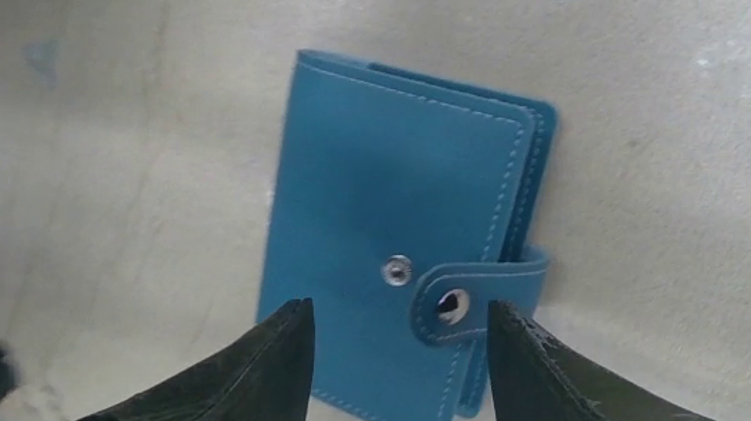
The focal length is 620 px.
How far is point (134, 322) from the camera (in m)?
0.242
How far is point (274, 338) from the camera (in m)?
0.112
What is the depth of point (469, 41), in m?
0.177
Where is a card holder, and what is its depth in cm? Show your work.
Pixel: (413, 148)
Opposite edges: (270, 224), (541, 287)
Size in pixels = sqrt((541 - 270)^2 + (287 - 224)^2) = 278 px
True size ≈ 8.2 cm
Distance from the camera = focal length * true size / size in pixels = 620 * 8.2 / 278 = 18.3 cm
